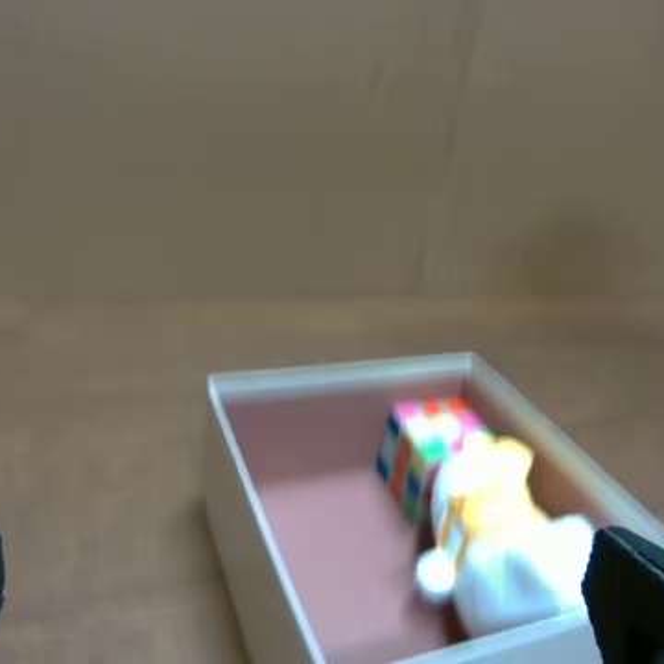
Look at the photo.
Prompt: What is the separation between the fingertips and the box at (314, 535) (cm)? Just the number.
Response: 28.6

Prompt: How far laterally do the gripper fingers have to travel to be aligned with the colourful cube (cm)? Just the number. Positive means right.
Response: 8.9

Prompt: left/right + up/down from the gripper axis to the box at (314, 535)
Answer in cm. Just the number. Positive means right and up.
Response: 1.2, -20.0

